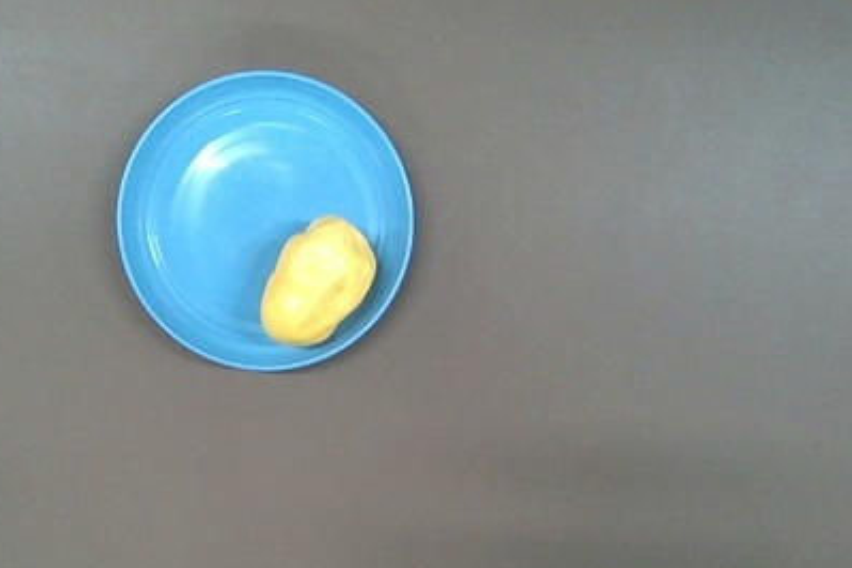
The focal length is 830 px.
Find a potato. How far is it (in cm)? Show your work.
Position in the image: (314, 280)
Edge pixels: (267, 334), (360, 234)
Size in the image = √((360 − 267)² + (334 − 234)²) = 137 px
Real size ≈ 9.0 cm
Distance = focal length × real size ÷ size in the image = 830 × 9.0 ÷ 137 = 54.5 cm
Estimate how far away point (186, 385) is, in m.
0.591
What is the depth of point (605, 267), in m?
0.583
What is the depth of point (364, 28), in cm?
55.4
